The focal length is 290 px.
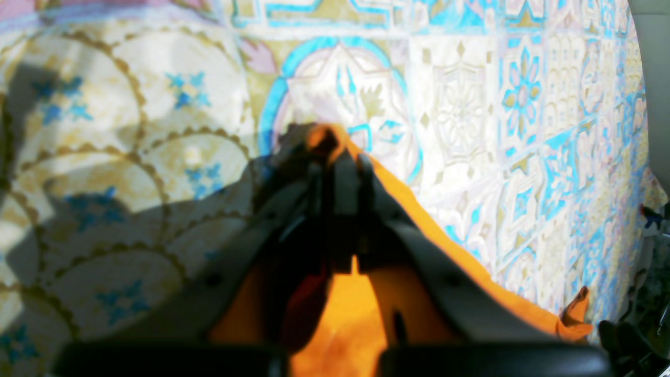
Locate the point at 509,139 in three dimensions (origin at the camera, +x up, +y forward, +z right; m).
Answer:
(0.040, 0.217, 0.130)

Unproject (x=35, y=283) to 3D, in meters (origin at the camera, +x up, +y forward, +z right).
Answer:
(-0.025, 0.074, -0.081)

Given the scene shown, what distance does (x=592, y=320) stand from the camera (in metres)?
0.49

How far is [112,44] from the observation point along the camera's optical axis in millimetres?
78

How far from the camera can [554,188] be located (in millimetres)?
286

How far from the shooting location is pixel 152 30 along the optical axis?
84mm

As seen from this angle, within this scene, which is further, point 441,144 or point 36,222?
point 441,144

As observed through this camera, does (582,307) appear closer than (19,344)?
No

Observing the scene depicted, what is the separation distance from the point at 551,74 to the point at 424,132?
0.601 feet

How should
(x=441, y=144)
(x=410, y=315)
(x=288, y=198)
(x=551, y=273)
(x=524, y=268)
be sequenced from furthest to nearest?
(x=551, y=273)
(x=524, y=268)
(x=441, y=144)
(x=288, y=198)
(x=410, y=315)

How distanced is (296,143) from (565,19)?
0.30 m

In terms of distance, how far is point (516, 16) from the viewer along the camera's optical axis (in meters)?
0.20

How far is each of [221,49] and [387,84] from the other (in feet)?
0.25

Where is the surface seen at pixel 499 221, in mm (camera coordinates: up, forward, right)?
(-24, 224, 126)

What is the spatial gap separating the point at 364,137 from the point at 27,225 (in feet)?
0.38

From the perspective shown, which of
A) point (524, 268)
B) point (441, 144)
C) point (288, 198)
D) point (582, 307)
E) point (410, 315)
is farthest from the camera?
point (582, 307)

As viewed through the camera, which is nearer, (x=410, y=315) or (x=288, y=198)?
(x=410, y=315)

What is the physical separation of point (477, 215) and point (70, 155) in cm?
21.5

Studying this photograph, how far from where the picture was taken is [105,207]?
8.1 cm

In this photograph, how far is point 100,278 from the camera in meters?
0.08

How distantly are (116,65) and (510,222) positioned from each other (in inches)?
10.46

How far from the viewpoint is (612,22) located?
35.0cm

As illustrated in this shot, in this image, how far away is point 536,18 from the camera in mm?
223
